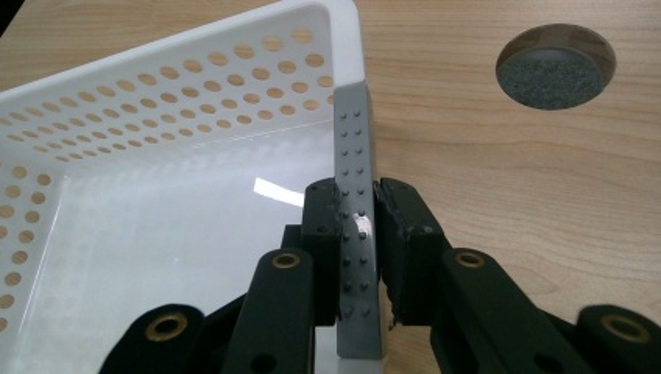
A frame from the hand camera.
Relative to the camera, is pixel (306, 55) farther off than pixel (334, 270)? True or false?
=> True.
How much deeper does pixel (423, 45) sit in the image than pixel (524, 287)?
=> Around 2.2 in, I think.
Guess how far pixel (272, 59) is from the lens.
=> Roughly 6.4 in.
